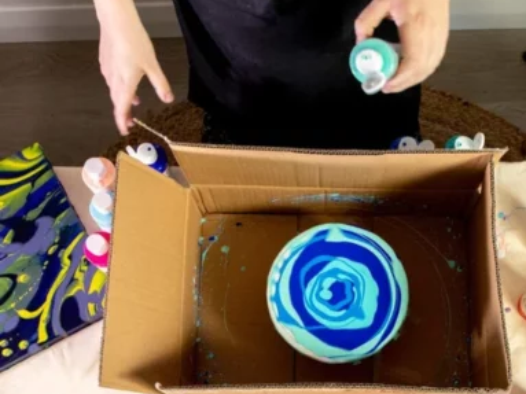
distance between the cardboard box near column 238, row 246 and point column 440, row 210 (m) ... 0.31
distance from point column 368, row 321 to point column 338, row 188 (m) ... 0.20
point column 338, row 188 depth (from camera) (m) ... 1.38
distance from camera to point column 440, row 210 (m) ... 1.44
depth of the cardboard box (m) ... 1.45
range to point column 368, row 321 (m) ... 1.34
